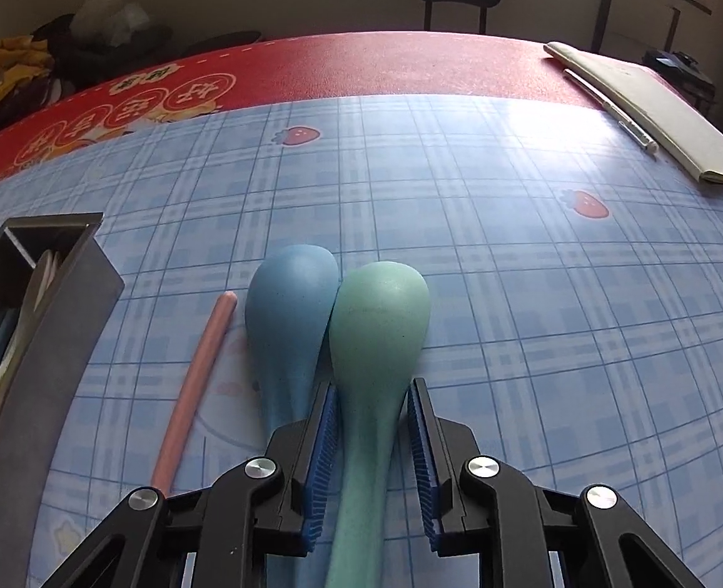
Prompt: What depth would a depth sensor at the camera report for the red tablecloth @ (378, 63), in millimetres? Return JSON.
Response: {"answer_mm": 314}

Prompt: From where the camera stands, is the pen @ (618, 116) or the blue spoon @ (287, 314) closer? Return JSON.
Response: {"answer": "blue spoon"}

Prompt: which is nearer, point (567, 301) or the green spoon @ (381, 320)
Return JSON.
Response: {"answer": "green spoon @ (381, 320)"}

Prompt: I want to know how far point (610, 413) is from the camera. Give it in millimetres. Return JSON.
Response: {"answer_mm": 119}

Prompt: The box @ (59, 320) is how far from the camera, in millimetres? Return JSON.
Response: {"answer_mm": 118}

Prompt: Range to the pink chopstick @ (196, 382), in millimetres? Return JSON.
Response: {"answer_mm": 133}

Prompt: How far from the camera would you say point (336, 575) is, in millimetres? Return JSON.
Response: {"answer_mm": 89}

